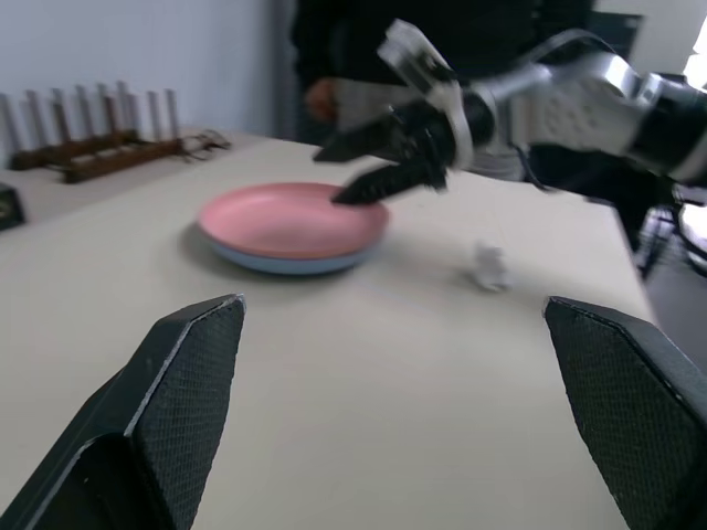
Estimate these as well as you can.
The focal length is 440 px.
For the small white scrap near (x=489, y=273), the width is 33mm.
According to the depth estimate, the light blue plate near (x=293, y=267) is 371mm from the camera.
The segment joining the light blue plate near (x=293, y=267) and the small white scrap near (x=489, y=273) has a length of 185mm.
